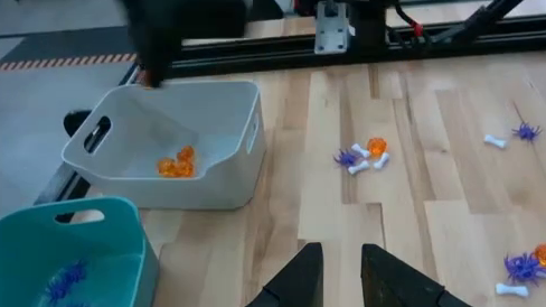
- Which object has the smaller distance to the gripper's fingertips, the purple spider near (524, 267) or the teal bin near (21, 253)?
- the purple spider
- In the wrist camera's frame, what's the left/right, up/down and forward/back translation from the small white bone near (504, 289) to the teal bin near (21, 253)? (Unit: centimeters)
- 43.8 cm to the left; 2.5 cm up; 3.0 cm forward
